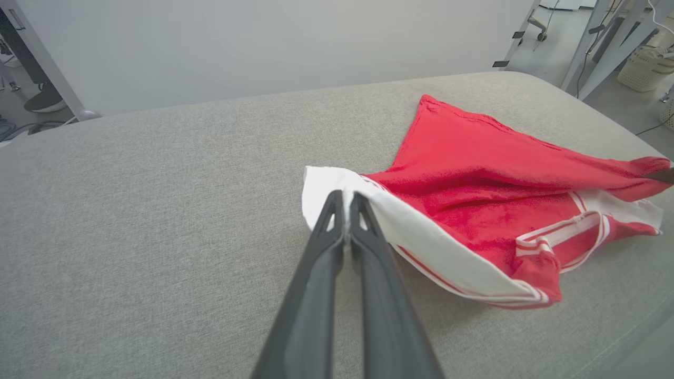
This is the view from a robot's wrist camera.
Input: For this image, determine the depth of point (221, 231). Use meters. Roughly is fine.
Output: 0.25 m
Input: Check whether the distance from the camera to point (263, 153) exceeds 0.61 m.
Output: no
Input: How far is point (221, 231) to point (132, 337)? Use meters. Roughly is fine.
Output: 0.10 m
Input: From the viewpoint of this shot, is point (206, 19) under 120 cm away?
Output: yes
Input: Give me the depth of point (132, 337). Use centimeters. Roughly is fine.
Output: 19 cm
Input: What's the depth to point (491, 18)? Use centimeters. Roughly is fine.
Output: 70 cm
